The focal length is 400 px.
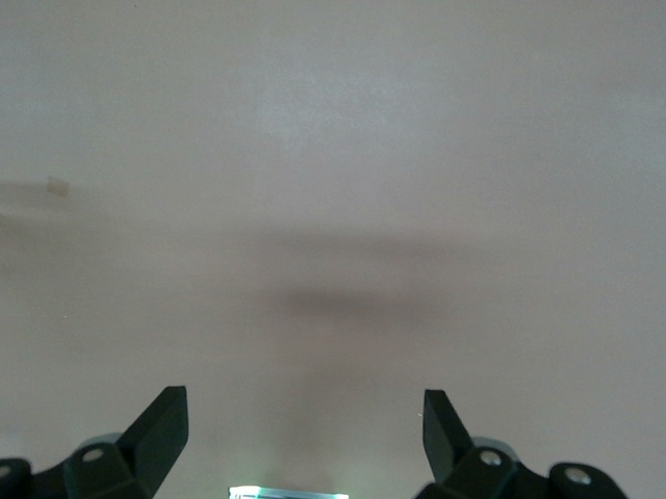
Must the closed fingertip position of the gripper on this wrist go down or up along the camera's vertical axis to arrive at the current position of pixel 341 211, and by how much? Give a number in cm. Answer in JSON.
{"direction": "up", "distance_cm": 11.4}

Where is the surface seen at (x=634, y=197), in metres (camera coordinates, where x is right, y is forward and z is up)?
(0.403, 0.539, 0.073)

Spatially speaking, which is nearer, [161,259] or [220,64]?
[220,64]

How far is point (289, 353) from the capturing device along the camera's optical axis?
600 mm

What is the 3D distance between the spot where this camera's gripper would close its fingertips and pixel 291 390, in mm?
477

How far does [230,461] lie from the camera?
64.2 cm

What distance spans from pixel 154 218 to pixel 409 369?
0.428 meters

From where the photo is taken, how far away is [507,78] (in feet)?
1.677

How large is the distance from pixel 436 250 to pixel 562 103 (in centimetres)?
24.8

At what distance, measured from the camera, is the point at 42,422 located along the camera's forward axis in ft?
2.086

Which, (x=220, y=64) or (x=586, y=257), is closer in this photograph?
(x=220, y=64)

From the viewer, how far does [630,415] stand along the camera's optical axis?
1.990 ft

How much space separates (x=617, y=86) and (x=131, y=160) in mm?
646

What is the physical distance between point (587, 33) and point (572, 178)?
17.8 cm

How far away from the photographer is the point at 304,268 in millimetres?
572

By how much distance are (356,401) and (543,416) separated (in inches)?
11.33

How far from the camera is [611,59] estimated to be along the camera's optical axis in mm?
503

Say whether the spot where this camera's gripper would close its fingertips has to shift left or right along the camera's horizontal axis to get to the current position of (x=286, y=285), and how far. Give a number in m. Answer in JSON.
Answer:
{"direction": "left", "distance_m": 0.059}

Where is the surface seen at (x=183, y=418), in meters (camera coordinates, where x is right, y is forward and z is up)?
(-0.058, 0.154, -0.064)

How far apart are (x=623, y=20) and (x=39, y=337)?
0.914m

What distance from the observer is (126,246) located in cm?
57.2

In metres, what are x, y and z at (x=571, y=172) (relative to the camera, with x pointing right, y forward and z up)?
(0.316, 0.534, 0.106)

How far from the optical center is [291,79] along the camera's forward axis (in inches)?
20.42

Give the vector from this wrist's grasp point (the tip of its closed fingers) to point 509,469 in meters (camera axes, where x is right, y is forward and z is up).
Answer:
(0.055, -0.063, 0.005)

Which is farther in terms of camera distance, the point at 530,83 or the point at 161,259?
the point at 161,259
